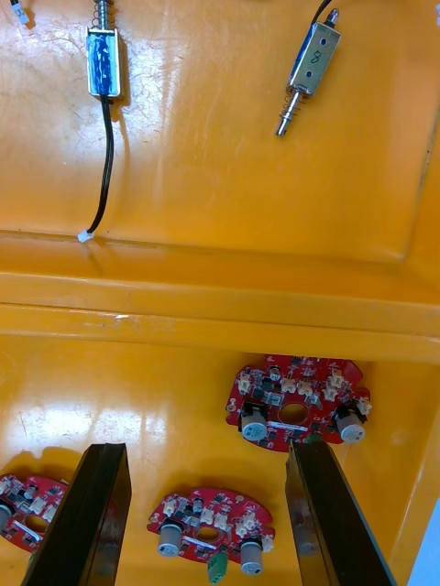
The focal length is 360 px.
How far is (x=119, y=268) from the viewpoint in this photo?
0.558ft

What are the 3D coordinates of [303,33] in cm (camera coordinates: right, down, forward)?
(4.8, -13.1, 18.5)

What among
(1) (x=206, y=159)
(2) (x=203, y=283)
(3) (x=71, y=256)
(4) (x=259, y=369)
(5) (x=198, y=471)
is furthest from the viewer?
(5) (x=198, y=471)

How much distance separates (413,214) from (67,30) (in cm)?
21.7

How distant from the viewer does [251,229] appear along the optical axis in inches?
8.43

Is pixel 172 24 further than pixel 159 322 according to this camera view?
Yes

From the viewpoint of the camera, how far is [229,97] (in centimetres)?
19.4

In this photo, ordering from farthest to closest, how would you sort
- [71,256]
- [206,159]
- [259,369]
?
[259,369] → [206,159] → [71,256]

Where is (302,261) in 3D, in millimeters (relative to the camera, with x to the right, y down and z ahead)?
(53, -13, 210)

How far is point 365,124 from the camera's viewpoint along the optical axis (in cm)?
19.9

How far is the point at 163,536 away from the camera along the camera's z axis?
26.0 centimetres

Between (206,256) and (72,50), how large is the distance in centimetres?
12.8

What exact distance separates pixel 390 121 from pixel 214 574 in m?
0.337

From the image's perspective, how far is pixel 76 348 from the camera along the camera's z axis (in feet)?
0.762

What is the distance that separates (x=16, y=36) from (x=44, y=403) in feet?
0.714

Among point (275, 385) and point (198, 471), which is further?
point (198, 471)

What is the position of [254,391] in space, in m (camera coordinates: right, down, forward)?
(0.028, 0.069, 0.233)

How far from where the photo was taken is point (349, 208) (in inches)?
8.36

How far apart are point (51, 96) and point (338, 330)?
19.0 cm

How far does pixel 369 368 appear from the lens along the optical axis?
237 millimetres

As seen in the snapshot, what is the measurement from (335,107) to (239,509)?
0.879ft

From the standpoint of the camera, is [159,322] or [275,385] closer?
[159,322]

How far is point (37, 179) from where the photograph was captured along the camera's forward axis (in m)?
0.203
